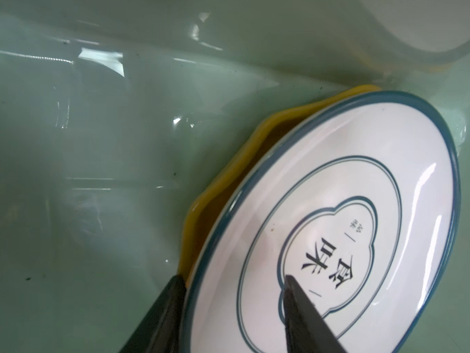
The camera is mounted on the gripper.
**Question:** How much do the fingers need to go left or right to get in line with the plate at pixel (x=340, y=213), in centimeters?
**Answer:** Right: 5.9 centimeters

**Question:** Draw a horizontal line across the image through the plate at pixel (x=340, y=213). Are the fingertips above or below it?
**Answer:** Below

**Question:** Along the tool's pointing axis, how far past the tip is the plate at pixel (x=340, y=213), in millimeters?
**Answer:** About 36 millimeters

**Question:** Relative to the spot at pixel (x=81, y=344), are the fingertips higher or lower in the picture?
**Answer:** Higher

